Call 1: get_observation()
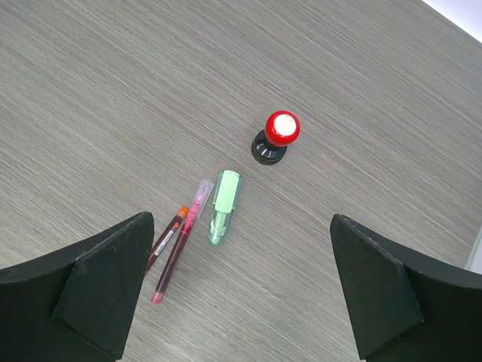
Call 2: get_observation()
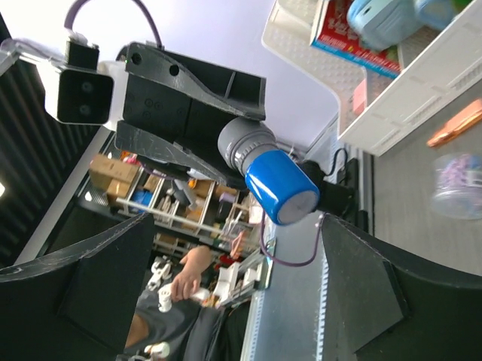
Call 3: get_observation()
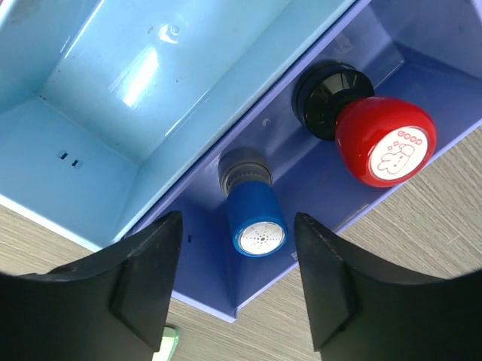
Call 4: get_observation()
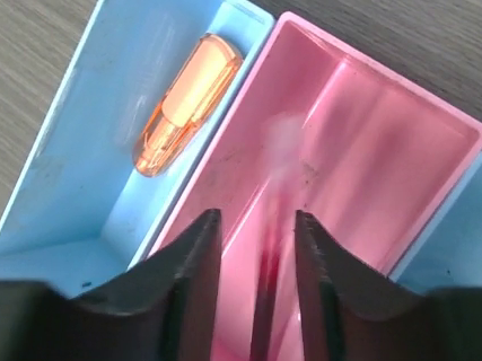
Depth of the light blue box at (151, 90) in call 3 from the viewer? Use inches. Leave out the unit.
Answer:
6
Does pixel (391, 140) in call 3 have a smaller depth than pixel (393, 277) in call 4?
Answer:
Yep.
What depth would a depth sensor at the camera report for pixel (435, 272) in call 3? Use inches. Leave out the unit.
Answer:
11
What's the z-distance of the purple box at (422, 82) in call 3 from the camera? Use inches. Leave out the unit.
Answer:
6
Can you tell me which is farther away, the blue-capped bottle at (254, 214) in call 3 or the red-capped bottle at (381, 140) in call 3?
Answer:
blue-capped bottle
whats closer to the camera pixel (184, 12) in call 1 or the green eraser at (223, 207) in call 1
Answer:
green eraser at (223, 207) in call 1
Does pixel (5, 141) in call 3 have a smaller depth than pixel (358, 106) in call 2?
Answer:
Yep.
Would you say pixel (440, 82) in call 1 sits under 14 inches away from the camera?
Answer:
Nope.
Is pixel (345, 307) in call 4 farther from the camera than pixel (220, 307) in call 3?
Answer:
Nope.
